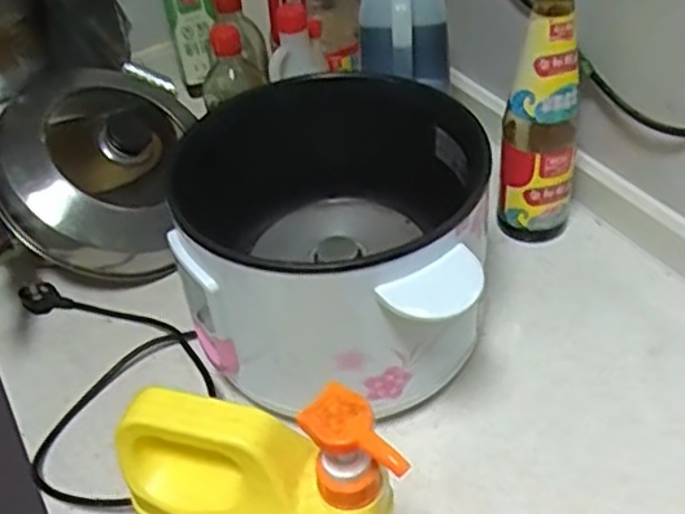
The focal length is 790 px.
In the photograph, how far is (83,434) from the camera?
67.1 centimetres

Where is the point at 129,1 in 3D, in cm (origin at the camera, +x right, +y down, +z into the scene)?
(-28.7, -34.3, 105.5)

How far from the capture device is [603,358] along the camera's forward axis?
70.7 cm

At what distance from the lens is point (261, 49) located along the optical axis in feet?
3.131

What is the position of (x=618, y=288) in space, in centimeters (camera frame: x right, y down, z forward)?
(26.3, 3.0, 76.1)

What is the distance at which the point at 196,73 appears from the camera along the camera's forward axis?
3.600 ft

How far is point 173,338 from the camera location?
2.405 feet

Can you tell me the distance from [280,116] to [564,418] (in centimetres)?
34.5

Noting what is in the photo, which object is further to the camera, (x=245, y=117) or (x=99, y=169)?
(x=99, y=169)

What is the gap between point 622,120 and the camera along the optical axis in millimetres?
750

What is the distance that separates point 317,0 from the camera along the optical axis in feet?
2.969

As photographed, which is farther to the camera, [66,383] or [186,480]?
[66,383]

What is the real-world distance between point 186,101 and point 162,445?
795 millimetres

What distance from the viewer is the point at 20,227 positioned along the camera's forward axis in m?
0.815

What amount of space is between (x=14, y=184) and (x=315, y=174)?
0.299 metres

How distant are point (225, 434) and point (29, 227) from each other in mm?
504

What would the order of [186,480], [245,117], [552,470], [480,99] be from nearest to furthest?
[186,480] < [552,470] < [245,117] < [480,99]

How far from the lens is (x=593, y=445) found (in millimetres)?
626

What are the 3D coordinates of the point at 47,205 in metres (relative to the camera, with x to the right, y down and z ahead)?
(-0.317, -0.055, 0.845)

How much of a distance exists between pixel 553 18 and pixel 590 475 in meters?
0.371

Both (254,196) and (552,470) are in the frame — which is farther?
(254,196)

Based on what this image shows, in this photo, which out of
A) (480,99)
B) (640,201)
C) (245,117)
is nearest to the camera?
(245,117)

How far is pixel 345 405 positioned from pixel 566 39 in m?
0.447
